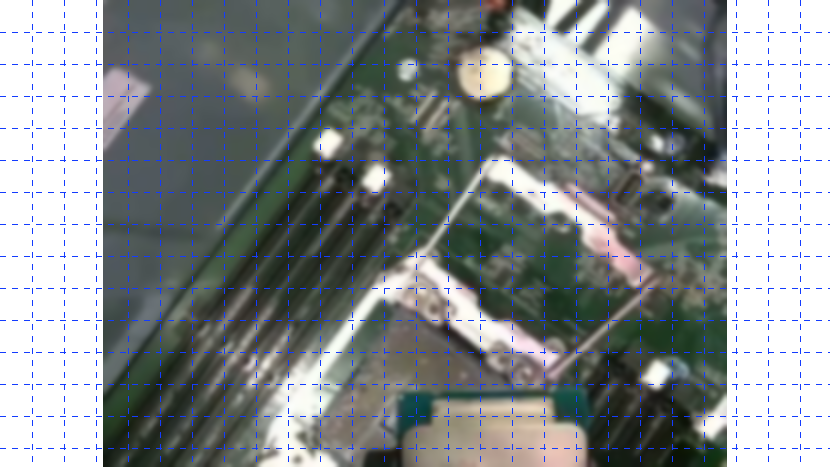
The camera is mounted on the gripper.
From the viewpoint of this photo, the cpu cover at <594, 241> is 239 mm away.
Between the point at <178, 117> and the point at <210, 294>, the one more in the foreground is the point at <178, 117>.
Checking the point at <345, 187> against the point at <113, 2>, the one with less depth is the point at <113, 2>.
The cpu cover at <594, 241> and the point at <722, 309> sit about 53 mm from each other.
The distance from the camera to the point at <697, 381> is 235 mm.
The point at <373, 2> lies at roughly 228 mm from the camera.
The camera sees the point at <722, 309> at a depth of 236 mm.
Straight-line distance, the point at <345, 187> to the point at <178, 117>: 82 mm.
